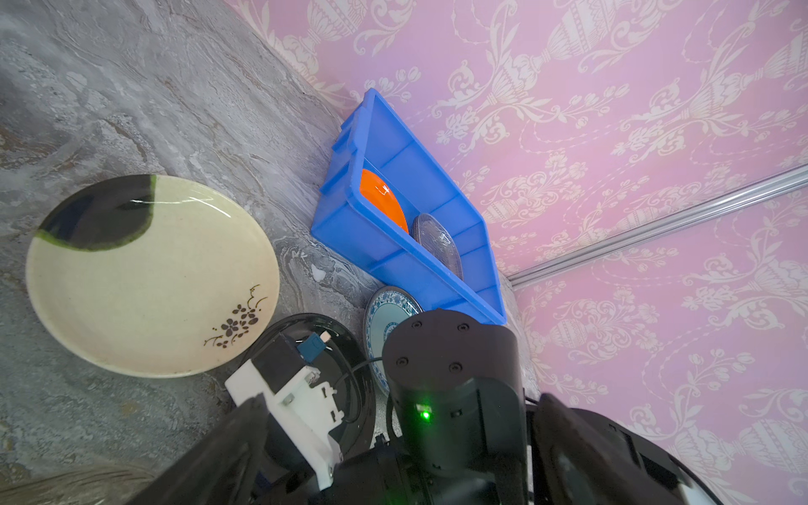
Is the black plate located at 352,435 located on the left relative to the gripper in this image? yes
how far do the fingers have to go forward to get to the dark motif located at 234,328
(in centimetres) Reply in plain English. About 12.2cm.
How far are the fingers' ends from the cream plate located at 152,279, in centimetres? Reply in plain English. I estimate 22.0cm.
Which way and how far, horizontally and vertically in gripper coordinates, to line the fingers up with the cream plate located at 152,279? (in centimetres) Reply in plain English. Go 18.5cm left and 2.7cm down.
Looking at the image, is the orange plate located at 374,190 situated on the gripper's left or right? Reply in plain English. Hmm, left.
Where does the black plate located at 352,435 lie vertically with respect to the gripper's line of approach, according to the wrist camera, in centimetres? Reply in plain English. 19.5cm down.
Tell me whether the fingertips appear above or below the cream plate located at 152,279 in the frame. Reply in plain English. The fingertips appear below the cream plate located at 152,279 in the frame.
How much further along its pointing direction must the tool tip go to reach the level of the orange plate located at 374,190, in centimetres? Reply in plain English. 38.3cm forward.
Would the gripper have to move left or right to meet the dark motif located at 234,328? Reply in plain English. Left, I think.
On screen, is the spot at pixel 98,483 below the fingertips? Yes.
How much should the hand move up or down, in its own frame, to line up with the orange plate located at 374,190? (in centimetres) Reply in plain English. Shift 3.9cm down.
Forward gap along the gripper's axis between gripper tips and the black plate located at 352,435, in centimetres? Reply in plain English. 11.0cm along the approach axis.
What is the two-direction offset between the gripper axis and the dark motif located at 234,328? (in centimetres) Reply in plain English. Move 14.1cm left and 7.7cm down.
